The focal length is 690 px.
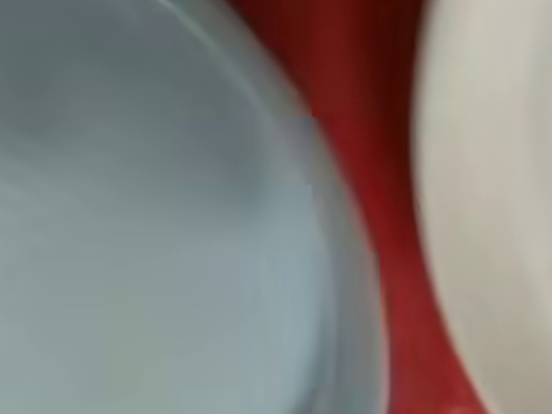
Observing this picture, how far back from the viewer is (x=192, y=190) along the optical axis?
0.140 meters

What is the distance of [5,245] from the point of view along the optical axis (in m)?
0.157

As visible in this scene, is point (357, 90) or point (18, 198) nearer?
point (357, 90)

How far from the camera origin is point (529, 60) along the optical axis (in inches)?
4.40

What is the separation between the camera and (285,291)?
14.3 centimetres

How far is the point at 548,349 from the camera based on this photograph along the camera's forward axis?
128 millimetres

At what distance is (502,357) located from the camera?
12.3cm

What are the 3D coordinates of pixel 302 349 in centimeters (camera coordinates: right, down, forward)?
(0.5, 3.0, 14.7)

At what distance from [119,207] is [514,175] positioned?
78 mm

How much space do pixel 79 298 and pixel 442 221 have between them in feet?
0.283

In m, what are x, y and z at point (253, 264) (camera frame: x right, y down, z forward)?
(-0.005, 0.012, 0.142)

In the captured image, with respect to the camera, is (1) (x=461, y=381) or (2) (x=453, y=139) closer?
(2) (x=453, y=139)

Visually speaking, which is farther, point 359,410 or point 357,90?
point 359,410

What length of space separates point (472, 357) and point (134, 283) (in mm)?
73

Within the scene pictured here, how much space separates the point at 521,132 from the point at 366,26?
0.032 meters

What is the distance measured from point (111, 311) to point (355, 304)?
56mm

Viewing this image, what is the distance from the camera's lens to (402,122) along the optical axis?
5.06 inches

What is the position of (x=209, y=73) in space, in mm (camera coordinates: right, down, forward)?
(-13, -25, 129)

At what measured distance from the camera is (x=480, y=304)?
12.0 cm

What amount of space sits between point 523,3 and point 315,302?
0.069 meters

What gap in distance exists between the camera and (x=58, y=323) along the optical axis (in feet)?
0.530
